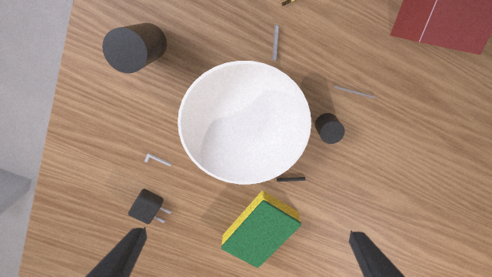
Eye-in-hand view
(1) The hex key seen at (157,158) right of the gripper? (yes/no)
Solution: no
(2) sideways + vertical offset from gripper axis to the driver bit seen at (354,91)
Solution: Jog 12.1 cm to the right and 2.4 cm up.
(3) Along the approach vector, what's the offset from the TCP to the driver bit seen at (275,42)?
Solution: Still 20.9 cm.
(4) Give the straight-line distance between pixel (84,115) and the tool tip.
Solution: 29.5 cm away.
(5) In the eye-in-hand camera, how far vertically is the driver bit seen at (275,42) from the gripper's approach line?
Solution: 7.9 cm up.
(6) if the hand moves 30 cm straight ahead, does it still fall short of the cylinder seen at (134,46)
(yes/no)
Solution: no
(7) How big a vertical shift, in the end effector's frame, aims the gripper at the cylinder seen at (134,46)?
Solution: About 8.1 cm up.
